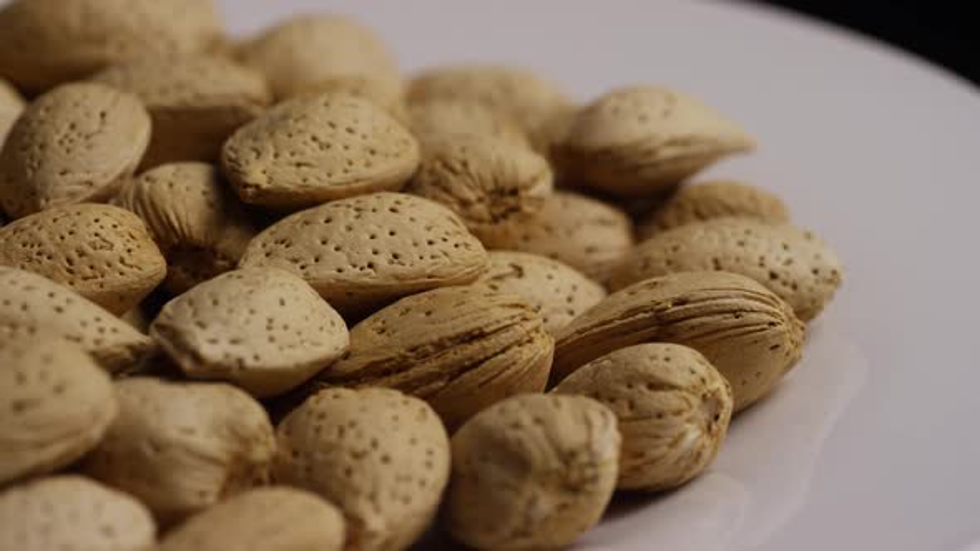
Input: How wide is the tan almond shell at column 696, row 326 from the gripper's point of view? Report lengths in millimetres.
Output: Approximately 17 mm.
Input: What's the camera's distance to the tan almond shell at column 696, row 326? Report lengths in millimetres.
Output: Approximately 286 mm.
